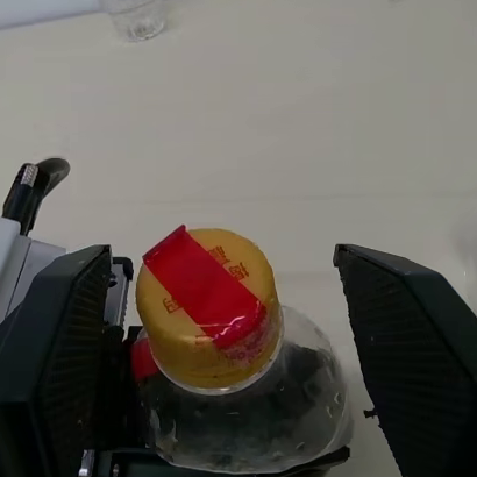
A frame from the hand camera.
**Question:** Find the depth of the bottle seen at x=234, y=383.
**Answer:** 9.8 cm

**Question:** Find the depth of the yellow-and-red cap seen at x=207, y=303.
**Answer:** 9.0 cm

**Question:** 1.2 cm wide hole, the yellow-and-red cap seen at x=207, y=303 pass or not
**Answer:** no

